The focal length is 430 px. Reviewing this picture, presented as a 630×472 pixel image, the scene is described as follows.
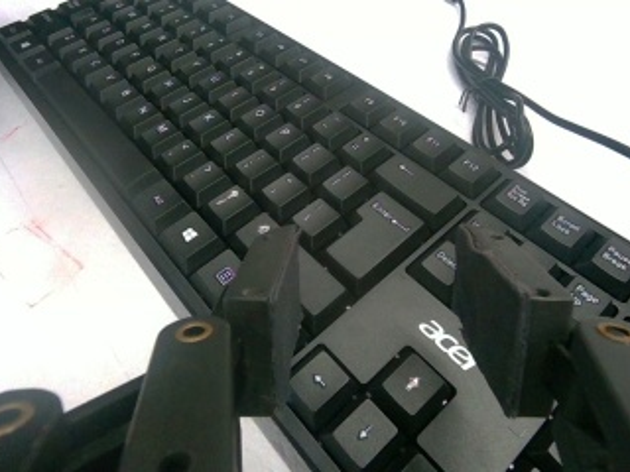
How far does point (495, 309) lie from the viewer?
79 mm

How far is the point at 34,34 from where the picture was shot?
264 millimetres

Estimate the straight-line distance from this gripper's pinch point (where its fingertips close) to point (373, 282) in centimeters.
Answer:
3.4

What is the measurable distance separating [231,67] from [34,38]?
13.1 centimetres

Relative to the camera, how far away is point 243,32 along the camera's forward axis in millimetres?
245

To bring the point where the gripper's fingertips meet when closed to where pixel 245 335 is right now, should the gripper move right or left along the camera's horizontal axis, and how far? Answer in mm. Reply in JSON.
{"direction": "left", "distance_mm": 27}

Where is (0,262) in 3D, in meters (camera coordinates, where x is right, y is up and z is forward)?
(-0.129, -0.011, 0.183)

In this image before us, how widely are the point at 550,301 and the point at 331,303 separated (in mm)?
78

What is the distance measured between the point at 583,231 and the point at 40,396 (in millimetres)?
156

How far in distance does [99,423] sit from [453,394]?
94mm

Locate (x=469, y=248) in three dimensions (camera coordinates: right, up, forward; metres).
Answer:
(0.033, -0.003, 0.089)

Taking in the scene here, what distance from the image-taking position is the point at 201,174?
0.576ft

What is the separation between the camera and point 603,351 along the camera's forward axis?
0.199 feet

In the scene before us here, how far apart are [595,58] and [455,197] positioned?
16.8cm

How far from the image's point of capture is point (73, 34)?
25.6cm

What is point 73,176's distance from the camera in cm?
21.1

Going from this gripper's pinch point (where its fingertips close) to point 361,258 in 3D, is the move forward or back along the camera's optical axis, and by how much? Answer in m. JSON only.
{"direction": "forward", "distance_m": 0.033}

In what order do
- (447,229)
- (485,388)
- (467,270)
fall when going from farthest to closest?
(447,229) → (485,388) → (467,270)

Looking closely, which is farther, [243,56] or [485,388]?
[243,56]

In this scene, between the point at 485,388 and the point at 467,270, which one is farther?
the point at 485,388

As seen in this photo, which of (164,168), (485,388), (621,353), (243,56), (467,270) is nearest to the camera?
(621,353)

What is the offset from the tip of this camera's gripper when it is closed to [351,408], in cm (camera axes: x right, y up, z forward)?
(-0.5, -4.2, 0.9)

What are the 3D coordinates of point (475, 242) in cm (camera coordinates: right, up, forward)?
(3.4, -0.1, 8.9)

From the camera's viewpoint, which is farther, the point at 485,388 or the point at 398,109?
the point at 398,109

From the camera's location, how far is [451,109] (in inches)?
8.73

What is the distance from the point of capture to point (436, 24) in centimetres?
27.3

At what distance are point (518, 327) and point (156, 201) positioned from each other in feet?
0.47
